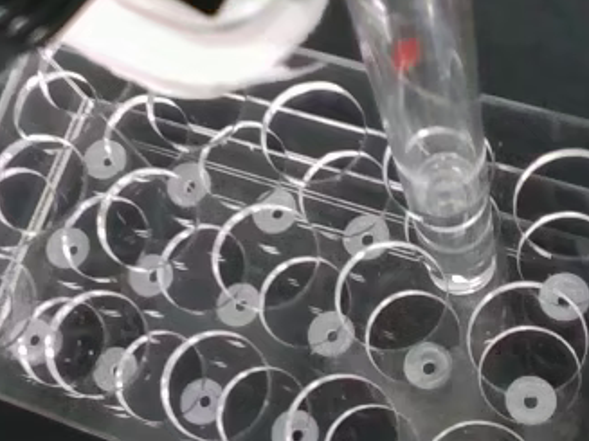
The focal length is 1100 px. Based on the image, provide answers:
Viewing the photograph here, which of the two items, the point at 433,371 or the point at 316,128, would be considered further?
the point at 316,128

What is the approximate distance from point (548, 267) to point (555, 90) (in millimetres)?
45

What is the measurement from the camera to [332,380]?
9.97 inches

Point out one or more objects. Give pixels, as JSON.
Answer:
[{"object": "clear test tube", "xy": [424, 53]}, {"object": "clear plastic rack", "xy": [256, 375]}]

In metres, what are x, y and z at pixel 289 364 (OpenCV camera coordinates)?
(-0.001, 0.034, 0.257)

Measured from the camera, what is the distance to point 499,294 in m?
0.25

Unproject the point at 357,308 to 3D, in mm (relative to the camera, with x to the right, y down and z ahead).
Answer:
(15, 21, 257)

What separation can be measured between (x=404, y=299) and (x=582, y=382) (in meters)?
0.04

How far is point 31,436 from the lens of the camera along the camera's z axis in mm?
266

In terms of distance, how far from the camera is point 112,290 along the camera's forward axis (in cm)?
27.1

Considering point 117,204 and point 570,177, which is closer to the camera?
point 570,177

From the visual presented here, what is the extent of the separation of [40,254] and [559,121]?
0.431 feet

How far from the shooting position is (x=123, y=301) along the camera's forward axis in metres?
0.27

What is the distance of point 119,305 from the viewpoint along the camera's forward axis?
0.885ft

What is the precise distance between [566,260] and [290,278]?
0.210 feet

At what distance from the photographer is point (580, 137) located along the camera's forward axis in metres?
0.26

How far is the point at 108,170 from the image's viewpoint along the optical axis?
279mm

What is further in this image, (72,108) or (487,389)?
(72,108)
